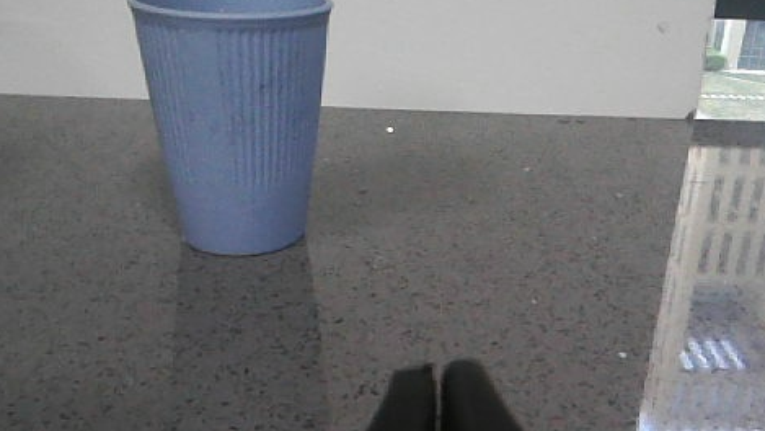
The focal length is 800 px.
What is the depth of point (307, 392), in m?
0.264
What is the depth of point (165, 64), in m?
0.310
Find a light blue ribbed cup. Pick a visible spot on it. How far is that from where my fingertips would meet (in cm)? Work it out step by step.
Where the fingertips would meet: pixel (448, 423), depth ~ 11.7 cm
Light blue ribbed cup: pixel (234, 118), depth ~ 31.5 cm
Ahead = object depth - fingertip depth = 31.5 - 11.7 = 19.8 cm
Right of the fingertips ~ -8.3 cm
Down from the fingertips ~ -6.7 cm
Distance = sqrt(ahead**2 + right**2 + down**2) = sqrt(19.8**2 + (-8.3)**2 + (-6.7)**2) = 22.5 cm
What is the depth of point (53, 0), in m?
0.546
